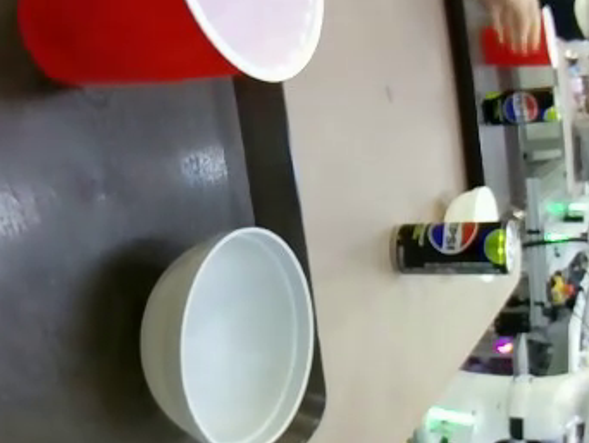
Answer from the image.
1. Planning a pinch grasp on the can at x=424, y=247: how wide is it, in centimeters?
4.8 cm
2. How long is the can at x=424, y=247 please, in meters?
0.121 m
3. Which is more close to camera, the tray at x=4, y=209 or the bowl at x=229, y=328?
the tray
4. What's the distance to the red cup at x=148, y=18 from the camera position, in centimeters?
19.5 cm
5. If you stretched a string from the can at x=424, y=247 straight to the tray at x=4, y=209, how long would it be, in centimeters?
42.5 cm
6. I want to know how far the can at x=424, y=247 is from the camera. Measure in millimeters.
587 mm
